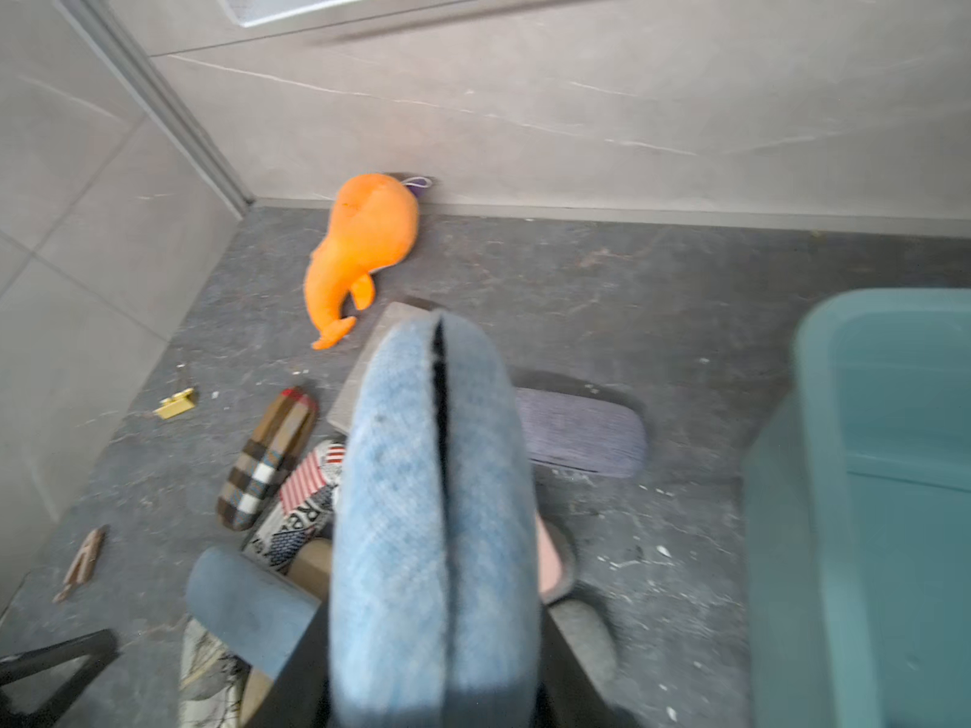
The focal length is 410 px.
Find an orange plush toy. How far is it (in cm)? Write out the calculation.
Location: (371, 233)
Edge pixels: (319, 349), (393, 178)
Size in pixels = sqrt((393 - 319)^2 + (349 - 178)^2) = 186 px
True size: about 22.6 cm
Distance = focal length * true size / size in pixels = 410 * 22.6 / 186 = 49.8 cm
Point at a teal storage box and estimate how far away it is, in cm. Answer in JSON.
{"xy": [836, 509], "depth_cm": 18.3}
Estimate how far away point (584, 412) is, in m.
0.37
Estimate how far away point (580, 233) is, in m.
0.51
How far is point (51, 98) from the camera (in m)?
0.53
